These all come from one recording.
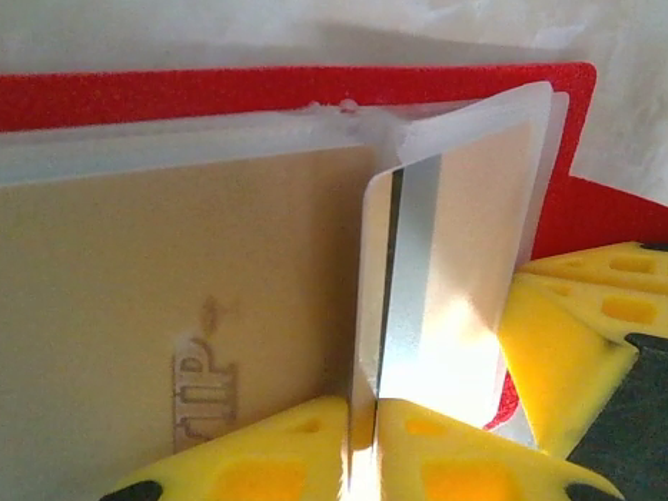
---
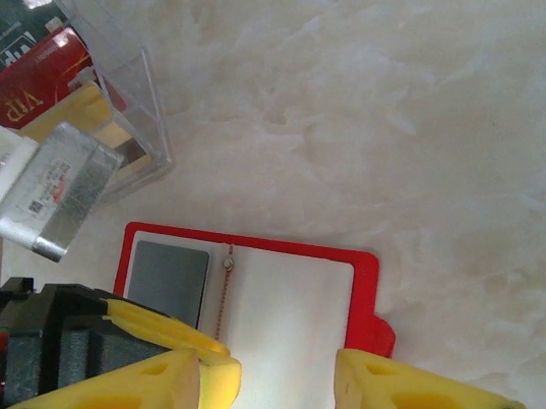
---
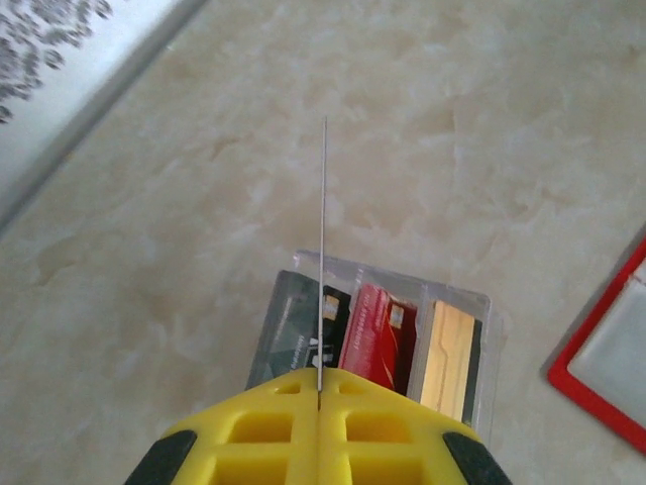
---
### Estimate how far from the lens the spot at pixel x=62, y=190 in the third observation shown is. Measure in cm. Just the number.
32.3

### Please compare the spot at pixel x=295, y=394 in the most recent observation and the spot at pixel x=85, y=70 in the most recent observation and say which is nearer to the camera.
spot at pixel x=295, y=394 in the most recent observation

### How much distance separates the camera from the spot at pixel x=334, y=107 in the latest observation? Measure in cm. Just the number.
30.9

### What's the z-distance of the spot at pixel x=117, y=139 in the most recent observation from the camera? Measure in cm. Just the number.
33.2

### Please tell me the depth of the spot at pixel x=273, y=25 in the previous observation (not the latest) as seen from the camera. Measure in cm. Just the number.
24.2

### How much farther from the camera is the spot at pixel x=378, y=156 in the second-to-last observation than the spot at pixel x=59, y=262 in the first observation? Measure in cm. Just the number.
14.1

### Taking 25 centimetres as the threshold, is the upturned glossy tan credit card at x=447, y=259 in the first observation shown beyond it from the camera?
No.

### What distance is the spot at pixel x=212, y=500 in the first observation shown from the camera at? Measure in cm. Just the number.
6.6

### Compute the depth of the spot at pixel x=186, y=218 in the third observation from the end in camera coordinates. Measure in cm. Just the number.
6.9

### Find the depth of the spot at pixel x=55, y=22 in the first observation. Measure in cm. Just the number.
6.1

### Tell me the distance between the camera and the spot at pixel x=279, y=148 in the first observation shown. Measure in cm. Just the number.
7.5

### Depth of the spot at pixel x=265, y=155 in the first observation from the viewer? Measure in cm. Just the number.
7.3

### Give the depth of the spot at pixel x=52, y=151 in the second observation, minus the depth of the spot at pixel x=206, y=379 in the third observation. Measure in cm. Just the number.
-12.5

